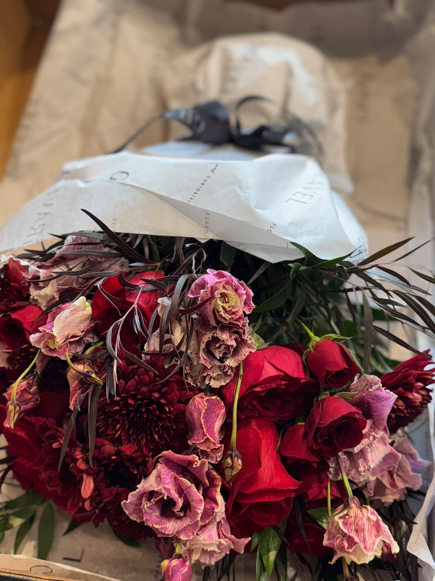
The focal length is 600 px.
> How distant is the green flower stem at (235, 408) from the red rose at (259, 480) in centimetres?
4.4 centimetres
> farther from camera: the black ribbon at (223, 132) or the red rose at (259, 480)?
The black ribbon
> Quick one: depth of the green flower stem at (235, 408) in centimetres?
36.2 centimetres
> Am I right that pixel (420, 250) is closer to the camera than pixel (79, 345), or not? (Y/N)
N
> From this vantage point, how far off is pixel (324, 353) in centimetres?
36.7 centimetres
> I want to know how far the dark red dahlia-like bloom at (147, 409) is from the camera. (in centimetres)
35.1 centimetres
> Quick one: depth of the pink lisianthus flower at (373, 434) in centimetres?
36.9 centimetres
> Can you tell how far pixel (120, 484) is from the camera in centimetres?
36.1 centimetres
